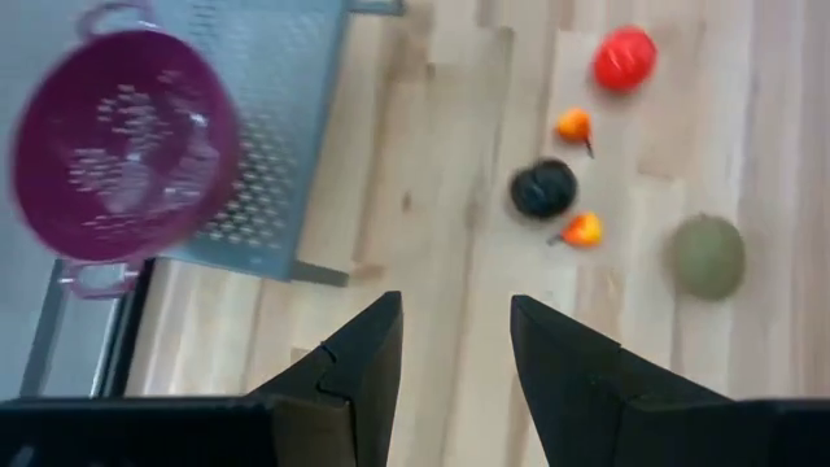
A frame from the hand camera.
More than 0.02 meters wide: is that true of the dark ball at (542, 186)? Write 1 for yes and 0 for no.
1

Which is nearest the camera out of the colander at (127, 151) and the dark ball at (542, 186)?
the colander

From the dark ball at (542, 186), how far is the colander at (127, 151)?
0.32 meters

